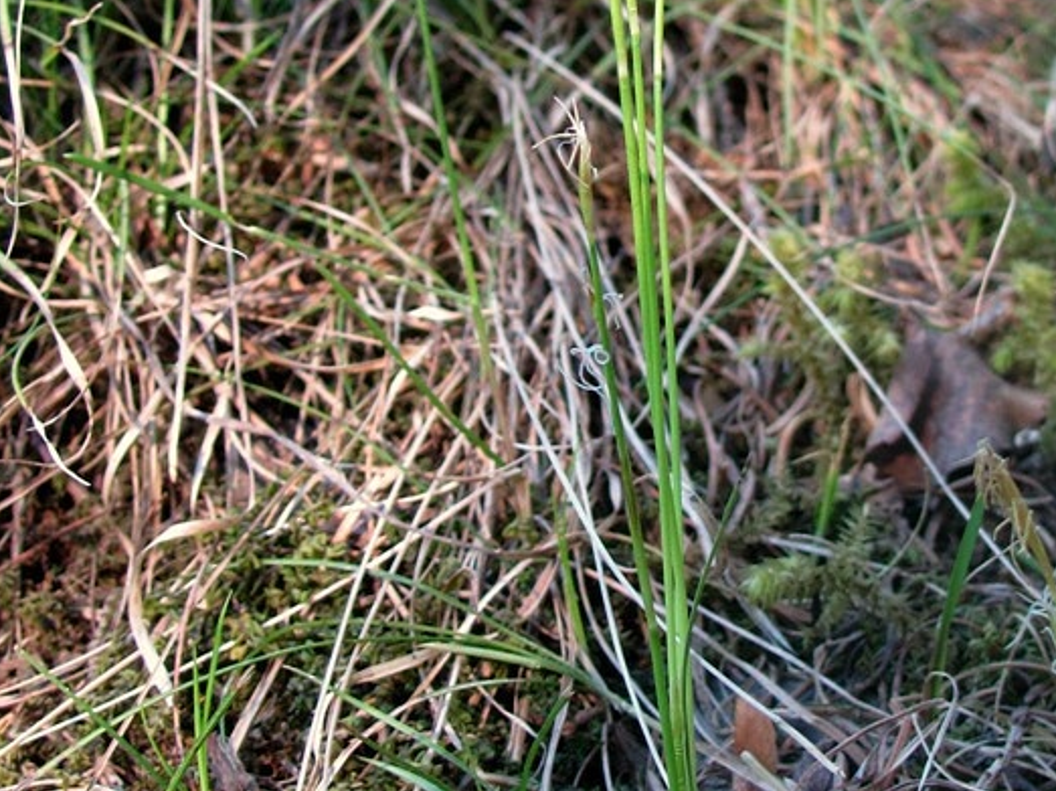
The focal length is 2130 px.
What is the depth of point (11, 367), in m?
0.407
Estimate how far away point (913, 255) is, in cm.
45.5
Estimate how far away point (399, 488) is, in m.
0.401
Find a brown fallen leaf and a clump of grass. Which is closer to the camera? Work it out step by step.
Brown fallen leaf: pixel (945, 409), depth ≈ 41.7 cm
Clump of grass: pixel (644, 118), depth ≈ 32.8 cm
Comparison: 32.8 < 41.7
Answer: clump of grass
